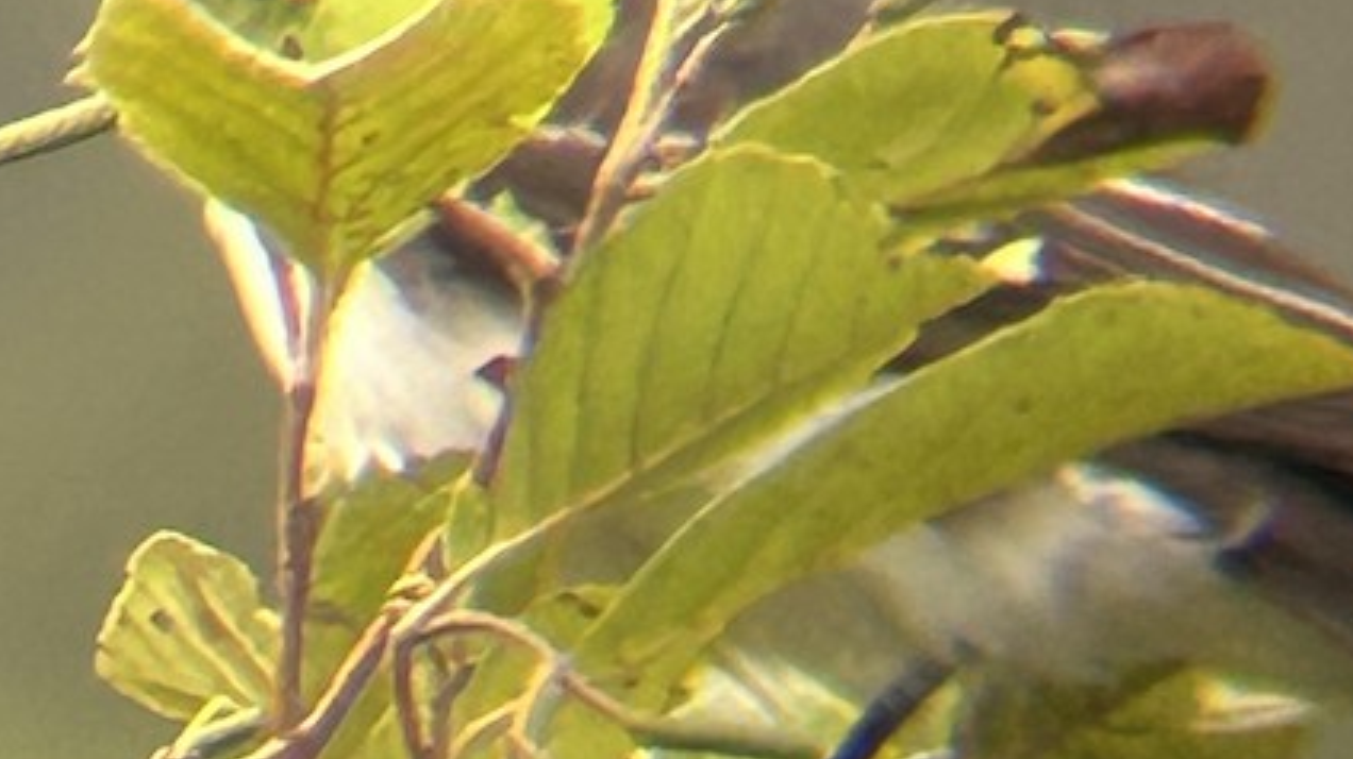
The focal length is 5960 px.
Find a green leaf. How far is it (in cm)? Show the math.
Location: (962, 444)
Opposite edges: (588, 642), (1268, 314)
Apparent size = sqrt((1268 - 588)^2 + (642 - 314)^2) = 755 px
Real size: about 4.5 cm
Distance = focal length * real size / apparent size = 5960 * 4.5 / 755 = 35.5 cm
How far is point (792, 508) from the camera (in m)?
0.357
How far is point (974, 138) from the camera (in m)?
0.359
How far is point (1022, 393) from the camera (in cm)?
35.5
